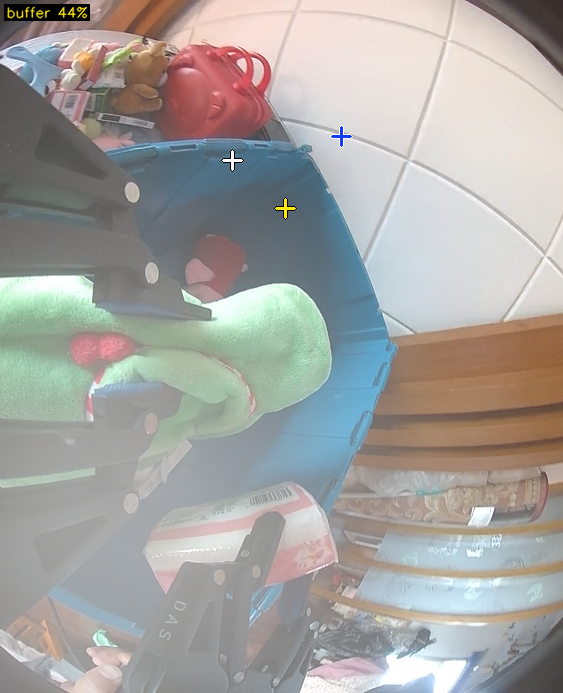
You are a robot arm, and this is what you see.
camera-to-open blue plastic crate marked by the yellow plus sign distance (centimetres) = 42
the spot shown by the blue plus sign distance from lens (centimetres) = 46
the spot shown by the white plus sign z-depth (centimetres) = 23
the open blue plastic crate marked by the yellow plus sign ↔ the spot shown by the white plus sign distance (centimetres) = 20
